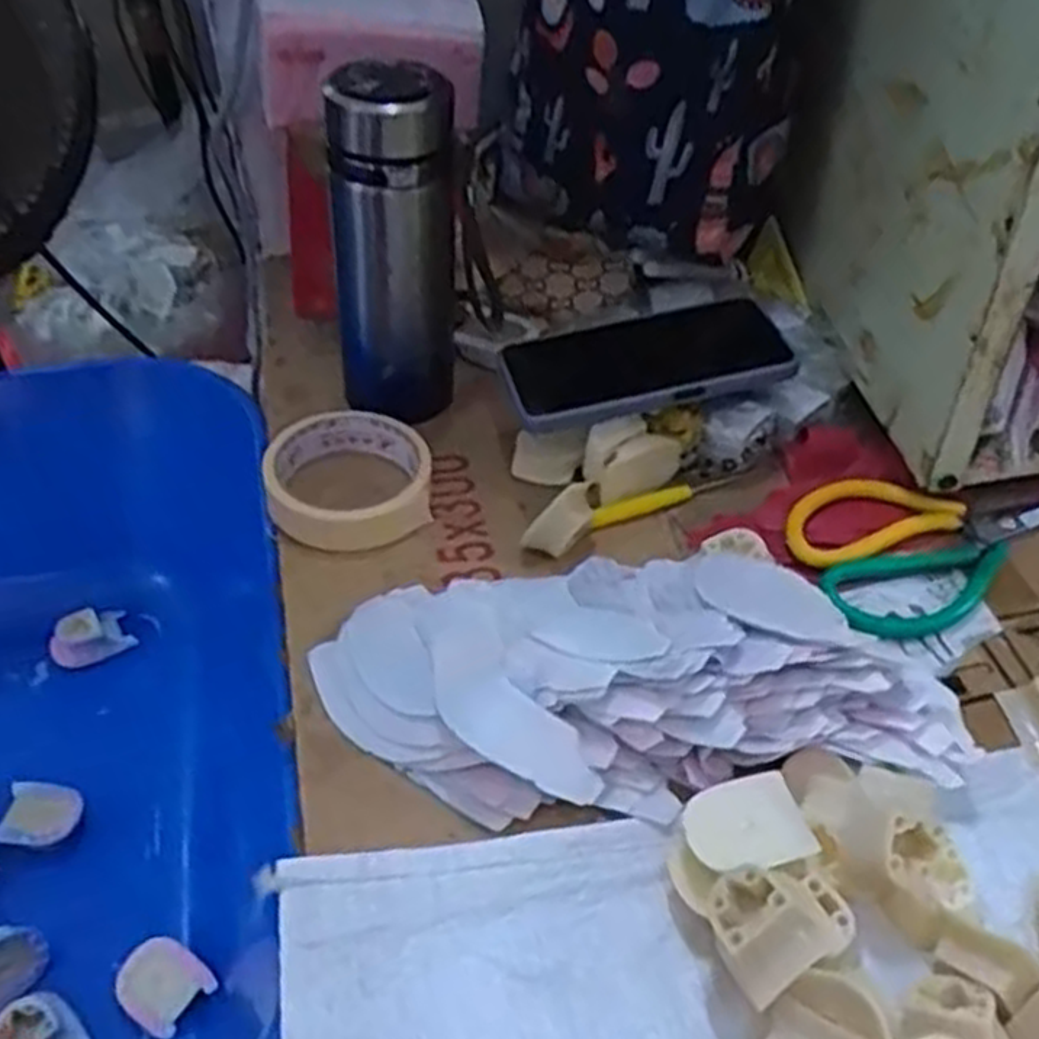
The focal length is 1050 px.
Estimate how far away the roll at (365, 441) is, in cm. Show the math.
Endpoints: (262, 478), (431, 478)
True span ≈ 9.7 cm
Span in the image = 431 - 262 = 169 px
Distance = focal length × true span / span in the image = 1050 × 9.7 / 169 = 60.3 cm
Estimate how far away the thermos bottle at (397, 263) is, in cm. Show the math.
Endpoints: (392, 59), (390, 417)
True span ≈ 20.9 cm
Span in the image = √((392 - 390)² + (417 - 59)²) = 358 px
Distance = focal length × true span / span in the image = 1050 × 20.9 / 358 = 61.3 cm
